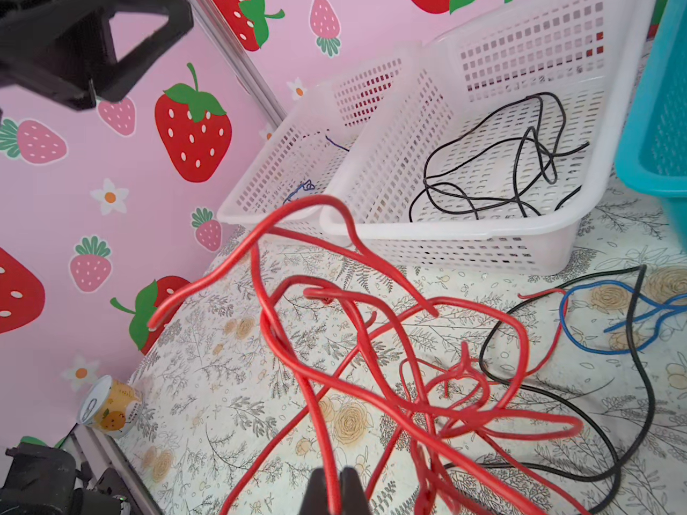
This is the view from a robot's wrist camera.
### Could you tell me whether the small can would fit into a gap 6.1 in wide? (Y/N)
Y.

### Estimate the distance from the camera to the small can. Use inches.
It's about 21.7 in away.

